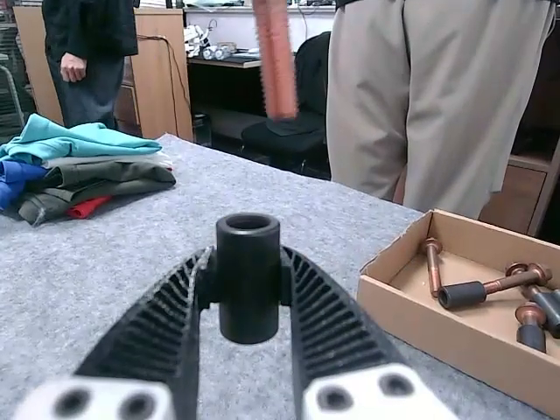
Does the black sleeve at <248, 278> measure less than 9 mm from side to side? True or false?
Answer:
false
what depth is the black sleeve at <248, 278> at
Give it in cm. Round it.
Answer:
12 cm
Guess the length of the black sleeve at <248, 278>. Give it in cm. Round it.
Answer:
4 cm
